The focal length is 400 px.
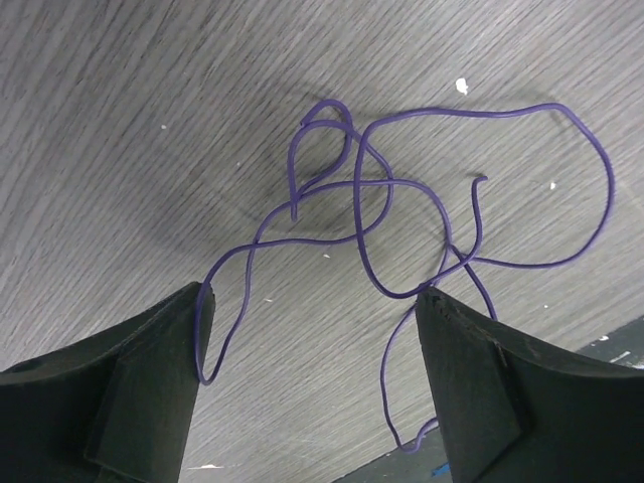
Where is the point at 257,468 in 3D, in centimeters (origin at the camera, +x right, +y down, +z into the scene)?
(-4.7, 16.1, 28.1)

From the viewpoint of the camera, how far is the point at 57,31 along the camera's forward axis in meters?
0.104

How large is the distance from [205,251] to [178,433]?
0.069 metres

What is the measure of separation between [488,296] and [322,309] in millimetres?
81

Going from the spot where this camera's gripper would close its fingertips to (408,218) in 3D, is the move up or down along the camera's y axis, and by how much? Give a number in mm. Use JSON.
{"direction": "up", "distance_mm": 28}

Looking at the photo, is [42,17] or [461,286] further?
[461,286]

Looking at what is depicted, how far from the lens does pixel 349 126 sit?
131 mm

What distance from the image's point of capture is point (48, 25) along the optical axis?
10.3 centimetres

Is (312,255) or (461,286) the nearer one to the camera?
(312,255)

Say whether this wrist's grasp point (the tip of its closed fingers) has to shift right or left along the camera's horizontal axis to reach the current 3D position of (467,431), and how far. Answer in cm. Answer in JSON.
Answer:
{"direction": "right", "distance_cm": 3.9}

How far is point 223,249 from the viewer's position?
6.14 inches

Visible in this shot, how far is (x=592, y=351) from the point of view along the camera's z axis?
0.239 m

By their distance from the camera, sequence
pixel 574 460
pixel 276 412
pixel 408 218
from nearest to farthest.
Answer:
pixel 574 460
pixel 408 218
pixel 276 412

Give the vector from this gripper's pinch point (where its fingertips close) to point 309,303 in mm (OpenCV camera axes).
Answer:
(-3, 9, 32)

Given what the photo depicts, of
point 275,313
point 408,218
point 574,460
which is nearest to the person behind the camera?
point 574,460

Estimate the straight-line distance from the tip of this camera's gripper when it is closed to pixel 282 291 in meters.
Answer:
0.029

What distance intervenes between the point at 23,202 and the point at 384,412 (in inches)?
8.72

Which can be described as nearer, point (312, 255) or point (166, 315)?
point (166, 315)

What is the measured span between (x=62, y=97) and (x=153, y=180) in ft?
0.113

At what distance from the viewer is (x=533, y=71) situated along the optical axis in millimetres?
127

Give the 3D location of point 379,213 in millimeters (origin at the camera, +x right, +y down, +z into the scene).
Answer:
(22, -12, 155)

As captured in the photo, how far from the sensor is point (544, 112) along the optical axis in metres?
0.137

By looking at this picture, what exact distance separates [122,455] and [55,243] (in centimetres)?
9.9

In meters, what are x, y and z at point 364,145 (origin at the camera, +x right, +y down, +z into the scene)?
(0.014, -0.033, 0.135)

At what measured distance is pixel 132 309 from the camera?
17.0 centimetres

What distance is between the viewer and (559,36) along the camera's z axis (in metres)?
0.121

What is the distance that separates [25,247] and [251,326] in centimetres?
9.5
